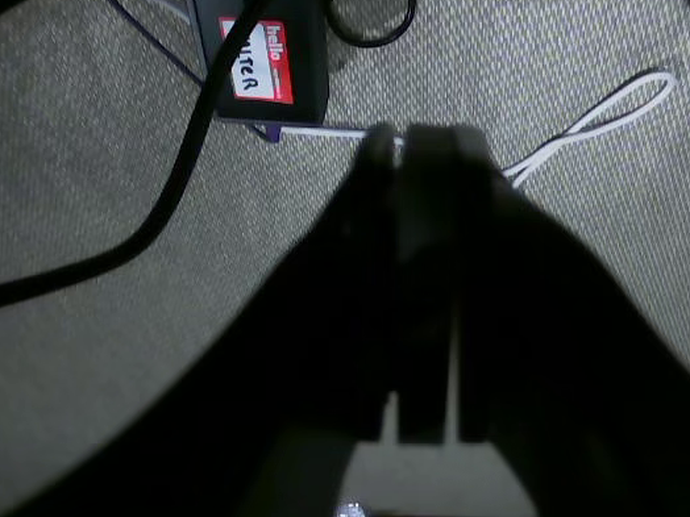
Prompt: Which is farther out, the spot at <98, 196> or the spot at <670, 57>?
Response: spot at <98, 196>

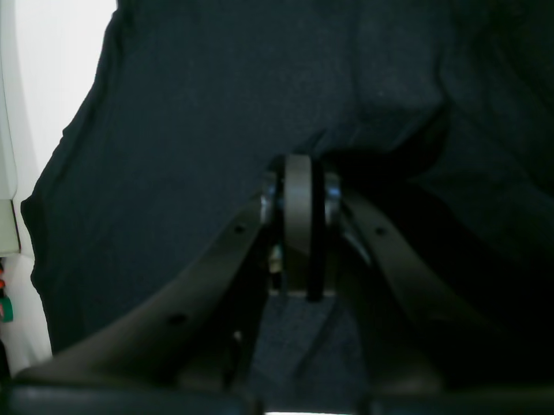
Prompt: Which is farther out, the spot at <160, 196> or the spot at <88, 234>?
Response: spot at <88, 234>

